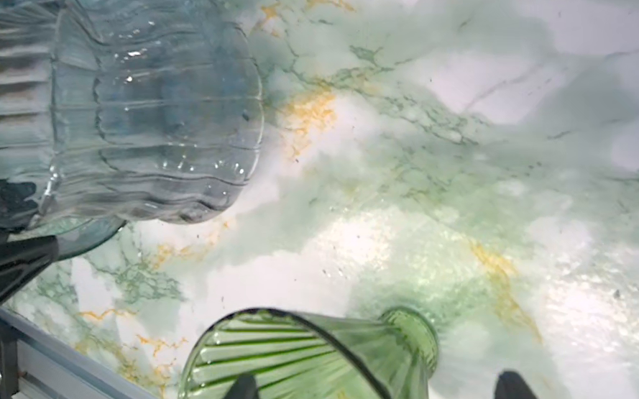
**Question:** Give me the direct distance from point (50, 162) to point (384, 214).
1. 4.9 in
2. 25.7 in
3. 14.8 in
4. 8.5 in
**Answer:** 1

**Question:** How far away from the viewer does point (50, 162) sit?
1. 4.7 in
2. 6.7 in
**Answer:** 2

**Question:** what's the real distance point (170, 180) to point (39, 32)
1. 2.7 in
2. 1.3 in
3. 0.6 in
4. 0.3 in
**Answer:** 1

**Question:** I want the one farther from the camera, point (39, 32) or point (384, 214).
1. point (384, 214)
2. point (39, 32)
**Answer:** 1

